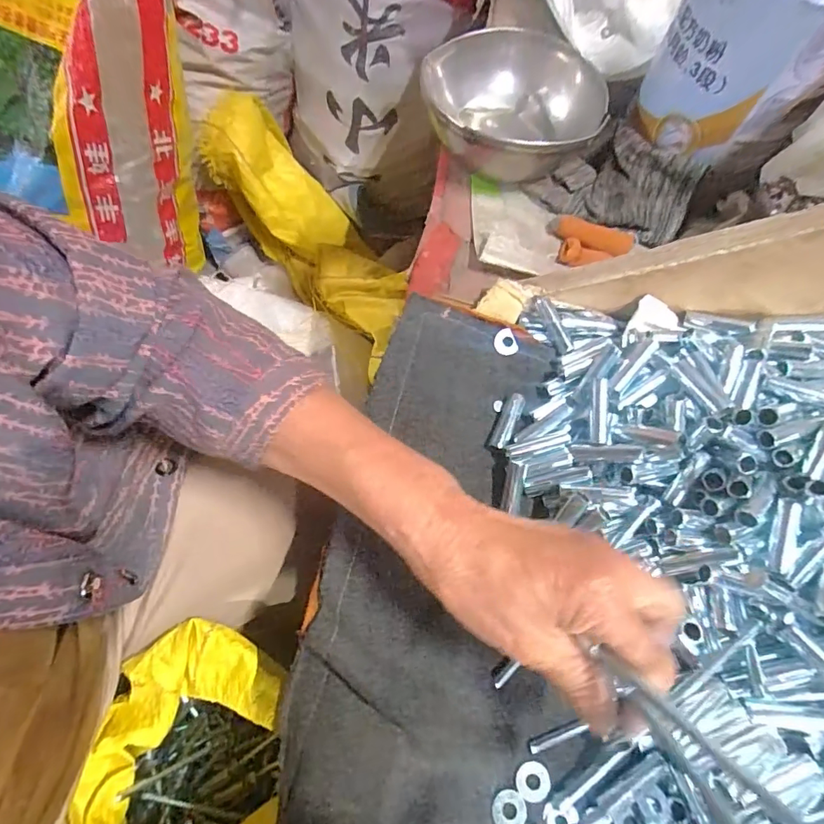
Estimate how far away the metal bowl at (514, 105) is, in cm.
40.4
